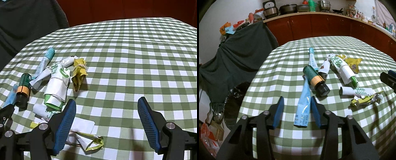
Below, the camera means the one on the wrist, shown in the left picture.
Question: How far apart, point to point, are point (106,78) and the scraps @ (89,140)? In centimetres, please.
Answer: It's about 11.3 centimetres.

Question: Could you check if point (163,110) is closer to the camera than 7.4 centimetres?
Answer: Nope.

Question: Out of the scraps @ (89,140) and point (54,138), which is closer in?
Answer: Should be point (54,138).

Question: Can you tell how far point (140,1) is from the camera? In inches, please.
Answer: That's 43.7 inches.

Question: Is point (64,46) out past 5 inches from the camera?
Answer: Yep.

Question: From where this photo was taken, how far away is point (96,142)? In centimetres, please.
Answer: About 13.0 centimetres from the camera.

